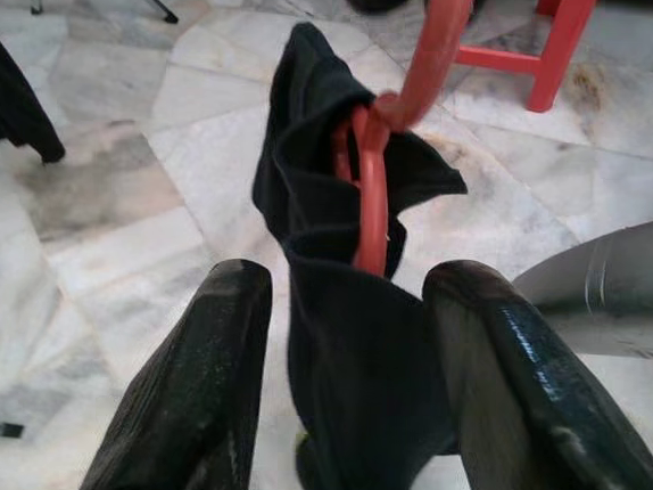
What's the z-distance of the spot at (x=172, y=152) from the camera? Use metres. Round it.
1.04 metres from the camera.
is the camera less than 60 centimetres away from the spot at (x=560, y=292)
Yep.
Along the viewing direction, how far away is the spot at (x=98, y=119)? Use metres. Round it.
About 1.08 metres from the camera.
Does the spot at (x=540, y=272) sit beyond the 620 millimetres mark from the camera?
Nope.
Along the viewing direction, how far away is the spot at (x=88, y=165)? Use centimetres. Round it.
It's about 102 centimetres away.
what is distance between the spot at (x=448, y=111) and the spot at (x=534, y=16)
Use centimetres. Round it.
Best guess: 40 centimetres.
